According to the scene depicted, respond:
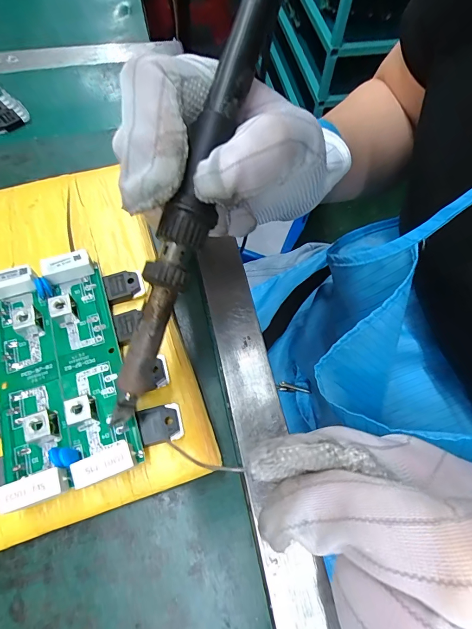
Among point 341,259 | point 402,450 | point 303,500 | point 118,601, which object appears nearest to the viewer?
point 303,500

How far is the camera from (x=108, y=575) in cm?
13.9

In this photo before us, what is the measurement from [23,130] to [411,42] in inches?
10.94

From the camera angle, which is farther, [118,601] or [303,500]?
[118,601]

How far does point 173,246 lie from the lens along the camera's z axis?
0.14 meters

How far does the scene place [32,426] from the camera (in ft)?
0.45

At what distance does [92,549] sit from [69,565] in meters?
0.01

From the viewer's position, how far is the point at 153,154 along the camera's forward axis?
0.13 metres

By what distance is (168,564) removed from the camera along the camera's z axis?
142 mm

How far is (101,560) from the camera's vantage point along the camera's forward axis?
14.2 centimetres

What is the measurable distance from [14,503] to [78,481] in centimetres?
2.3

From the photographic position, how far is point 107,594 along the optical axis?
0.447ft

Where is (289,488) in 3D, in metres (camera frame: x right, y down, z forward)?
(0.015, 0.048, 0.095)

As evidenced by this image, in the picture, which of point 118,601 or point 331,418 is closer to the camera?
point 118,601

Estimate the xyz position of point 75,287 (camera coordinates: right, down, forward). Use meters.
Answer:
(-0.080, -0.013, 0.177)

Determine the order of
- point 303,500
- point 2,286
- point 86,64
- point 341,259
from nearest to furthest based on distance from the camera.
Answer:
point 303,500
point 2,286
point 341,259
point 86,64

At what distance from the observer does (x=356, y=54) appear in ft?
2.92

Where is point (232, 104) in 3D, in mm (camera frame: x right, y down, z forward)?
(-1, -79, 140)

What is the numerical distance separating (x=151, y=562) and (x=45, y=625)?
4.5 centimetres

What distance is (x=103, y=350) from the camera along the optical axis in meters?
0.16

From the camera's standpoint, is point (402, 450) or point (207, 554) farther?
point (207, 554)

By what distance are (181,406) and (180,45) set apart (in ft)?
1.03

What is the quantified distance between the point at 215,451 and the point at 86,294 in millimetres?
98
